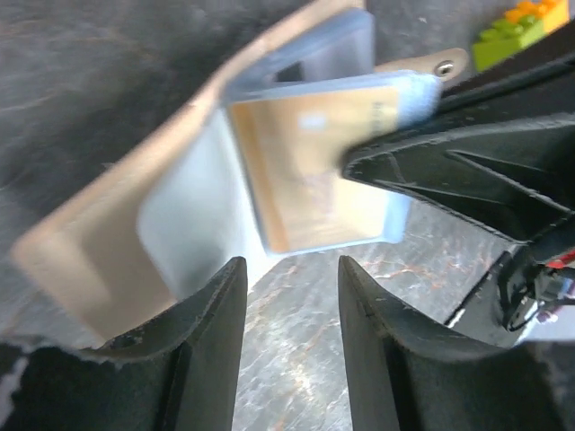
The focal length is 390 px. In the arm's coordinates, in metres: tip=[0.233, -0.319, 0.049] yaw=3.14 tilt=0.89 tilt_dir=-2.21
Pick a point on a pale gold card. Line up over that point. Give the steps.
Pale gold card: pixel (320, 210)
Spot straight below the gripper: (256, 249)
Offset right in the image ≈ 0.019 m
Offset up in the image ≈ 0.019 m
Image right, in the arm's axes = (cos(yaw), sin(yaw)) = (cos(3.14), sin(3.14)) = (-1.000, 0.002)
Image up, in the arm's axes = (-sin(yaw), cos(yaw)) = (-0.002, -1.000)
Move = offset right × image right + offset up × image up = 0.019 × (-1.000, 0.002) + 0.019 × (-0.002, -1.000) = (-0.019, -0.019) m
Goal = tip + move = (0.233, -0.319) + (-0.019, -0.019) = (0.214, -0.338) m
Length of the move = √((-0.019)² + (-0.019)²) = 0.027 m
Lined up before the move (within 0.02 m)? 0.027 ≥ 0.02, so no
